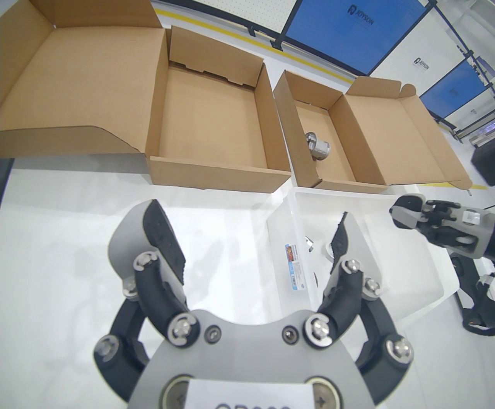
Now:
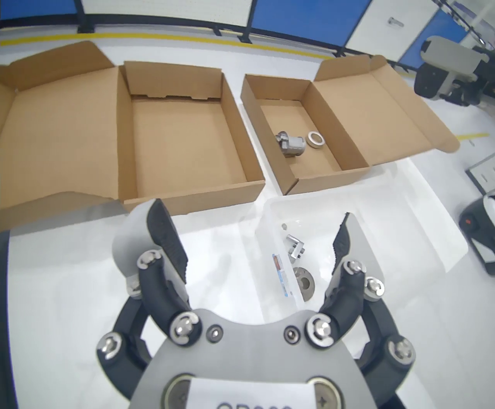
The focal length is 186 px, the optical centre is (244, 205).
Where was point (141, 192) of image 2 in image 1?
[163, 154]
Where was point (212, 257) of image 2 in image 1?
[222, 237]
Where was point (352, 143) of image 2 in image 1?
[373, 159]
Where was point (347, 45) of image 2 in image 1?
[371, 75]
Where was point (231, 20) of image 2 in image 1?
[268, 23]
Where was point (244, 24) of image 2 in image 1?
[279, 30]
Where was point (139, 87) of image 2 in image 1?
[179, 55]
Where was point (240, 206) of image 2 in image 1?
[257, 194]
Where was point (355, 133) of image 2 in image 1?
[377, 151]
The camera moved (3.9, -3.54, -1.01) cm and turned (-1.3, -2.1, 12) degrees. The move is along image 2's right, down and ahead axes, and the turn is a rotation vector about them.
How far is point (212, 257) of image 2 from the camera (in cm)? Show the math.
Match in image 1: (222, 237)
Lens distortion: small
Corrected for the turn = (222, 237) rotated by (1.3, 2.1, -12) degrees = (236, 236)
Disparity in x = 236 − 212 = 24 px
Pixels from centre = 236 − 244 = -8 px
Depth = (focal length × move right − pixels from centre × move ahead) / disparity = (186 × 3.9 − (-8) × (-1.01)) / 24 = (725.4 − 8.08) / 24 = 717.32 / 24 = 29.9 cm
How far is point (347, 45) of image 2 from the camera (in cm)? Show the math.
Match in image 1: (371, 75)
Lens distortion: too large to triangulate
Depth ≈ 199.6 cm
